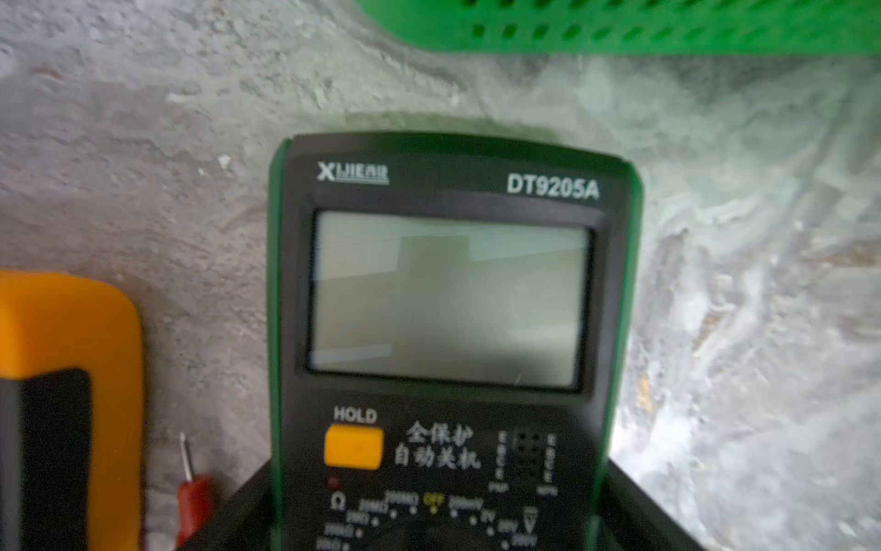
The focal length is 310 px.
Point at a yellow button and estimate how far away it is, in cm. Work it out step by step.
Position in the image: (353, 444)
Edge pixels: (325, 444), (382, 449)
Size in the image = √((382 − 325)² + (449 − 444)²) = 57 px
True size ≈ 1.2 cm
Distance from the camera = focal length × true size / size in the image = 310 × 1.2 / 57 = 6.5 cm
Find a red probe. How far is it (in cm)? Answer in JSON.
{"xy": [194, 492], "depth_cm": 9.3}
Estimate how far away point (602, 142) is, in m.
0.093
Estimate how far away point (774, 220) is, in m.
0.095
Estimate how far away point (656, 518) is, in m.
0.060
